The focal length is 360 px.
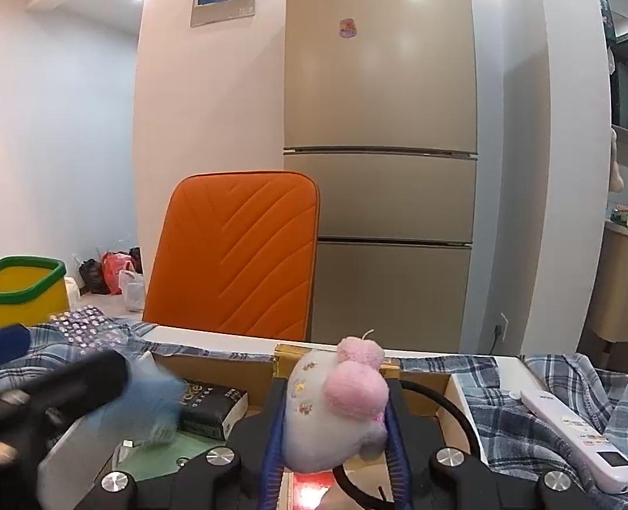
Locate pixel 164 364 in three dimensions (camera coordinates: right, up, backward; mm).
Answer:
(-122, -85, -264)

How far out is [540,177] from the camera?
0.945 meters

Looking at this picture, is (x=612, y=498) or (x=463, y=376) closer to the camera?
(x=612, y=498)

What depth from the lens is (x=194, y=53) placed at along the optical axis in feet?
4.638

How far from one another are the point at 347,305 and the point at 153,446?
854mm

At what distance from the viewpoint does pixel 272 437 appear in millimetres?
83

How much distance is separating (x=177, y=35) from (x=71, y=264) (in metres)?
2.090

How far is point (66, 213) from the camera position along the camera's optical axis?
2427 mm

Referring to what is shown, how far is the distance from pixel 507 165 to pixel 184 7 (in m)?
1.635

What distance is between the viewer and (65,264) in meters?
2.472

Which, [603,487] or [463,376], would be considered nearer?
[603,487]

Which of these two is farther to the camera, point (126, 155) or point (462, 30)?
point (126, 155)

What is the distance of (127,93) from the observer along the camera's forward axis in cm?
283.6

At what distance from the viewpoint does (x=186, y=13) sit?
1366mm

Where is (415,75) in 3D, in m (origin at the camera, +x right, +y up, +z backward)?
(0.254, 0.479, -0.833)

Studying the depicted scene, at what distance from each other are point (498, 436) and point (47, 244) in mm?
3054

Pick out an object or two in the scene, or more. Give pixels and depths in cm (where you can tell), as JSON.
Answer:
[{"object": "cardboard box", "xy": [220, 364], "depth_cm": 25.8}, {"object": "blurred blue pack", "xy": [150, 405]}]

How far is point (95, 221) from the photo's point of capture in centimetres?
274.0
